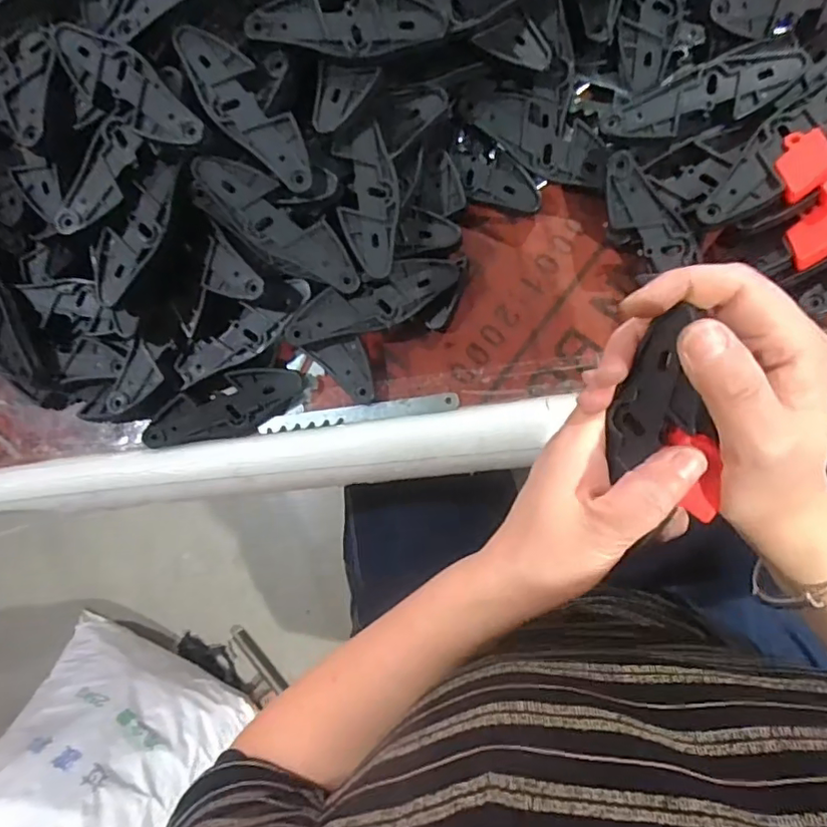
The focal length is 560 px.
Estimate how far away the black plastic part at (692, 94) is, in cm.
36.7
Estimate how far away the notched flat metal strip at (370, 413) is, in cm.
40.7
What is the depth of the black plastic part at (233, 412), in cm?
41.3
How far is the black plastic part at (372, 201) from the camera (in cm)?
38.2
